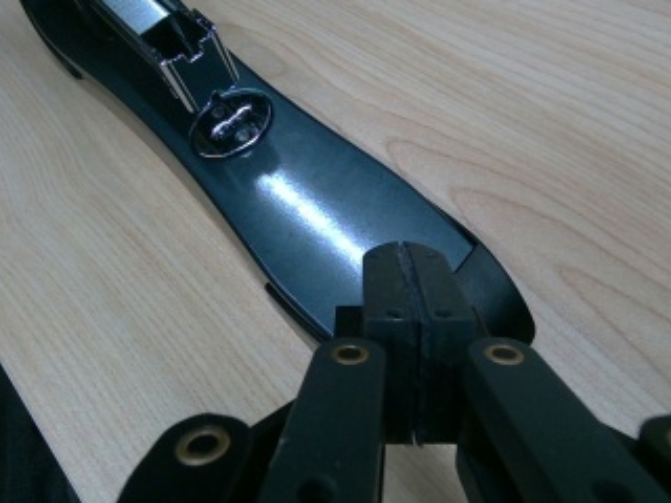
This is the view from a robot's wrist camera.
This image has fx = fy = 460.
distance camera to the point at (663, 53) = 5.9 inches
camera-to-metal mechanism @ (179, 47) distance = 5.0 inches
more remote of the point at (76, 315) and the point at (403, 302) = the point at (76, 315)
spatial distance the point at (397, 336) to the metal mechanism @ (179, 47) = 4.1 inches
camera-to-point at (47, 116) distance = 7.3 inches
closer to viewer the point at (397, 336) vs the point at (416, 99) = the point at (397, 336)
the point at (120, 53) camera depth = 6.5 inches
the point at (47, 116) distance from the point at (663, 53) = 9.1 inches
